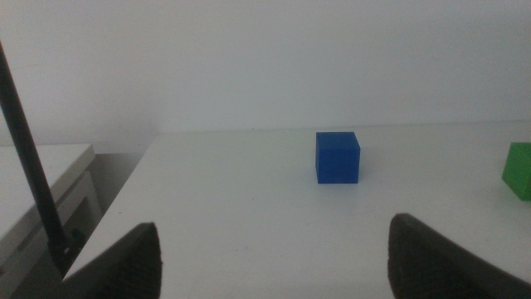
Question: Left or right: where is the green cube at <518, 169> relative to the jaws?
(a) left
(b) right
Answer: b

Question: find the forward offset of the green cube at <518, 169> from the fingertips along the gripper's axis
(a) 56.6 cm
(b) 28.9 cm
Answer: b

